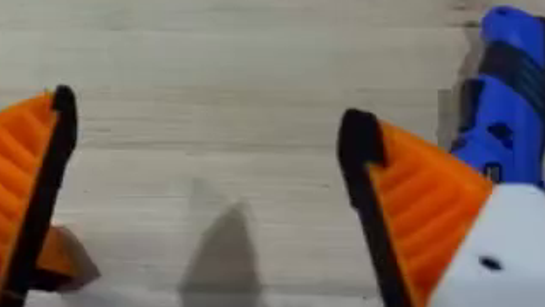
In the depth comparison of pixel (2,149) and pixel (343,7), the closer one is pixel (2,149).
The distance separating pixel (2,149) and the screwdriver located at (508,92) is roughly 30.7 centimeters.
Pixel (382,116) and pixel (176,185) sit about 14.4 centimeters from each other.
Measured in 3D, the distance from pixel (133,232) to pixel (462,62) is 24.6 centimeters.
